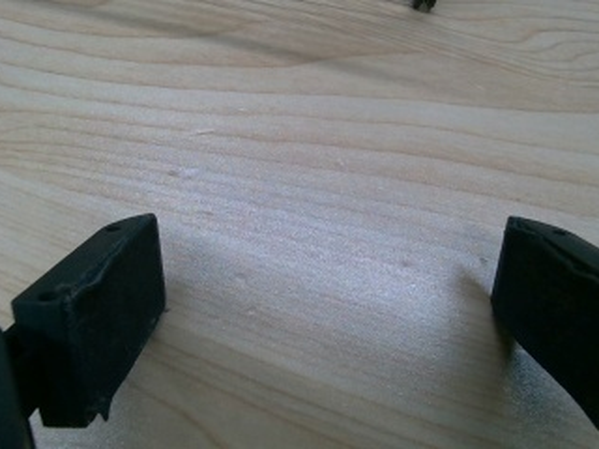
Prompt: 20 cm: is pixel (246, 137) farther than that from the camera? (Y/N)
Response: N

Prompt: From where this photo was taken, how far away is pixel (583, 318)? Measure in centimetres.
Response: around 7 cm

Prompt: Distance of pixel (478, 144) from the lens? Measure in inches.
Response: around 5 in

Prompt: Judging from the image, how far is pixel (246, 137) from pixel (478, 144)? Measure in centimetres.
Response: around 7 cm

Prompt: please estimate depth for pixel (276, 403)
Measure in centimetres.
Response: around 9 cm

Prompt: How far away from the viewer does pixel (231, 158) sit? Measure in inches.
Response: around 5 in

